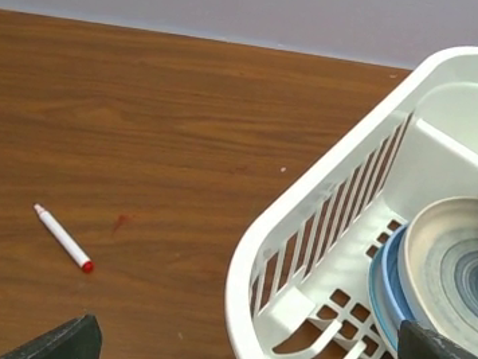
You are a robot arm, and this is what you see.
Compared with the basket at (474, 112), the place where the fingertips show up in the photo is lower.
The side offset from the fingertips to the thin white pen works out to 7.5 in left.
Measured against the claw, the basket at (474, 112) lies right.
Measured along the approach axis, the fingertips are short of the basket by 13.3 in.
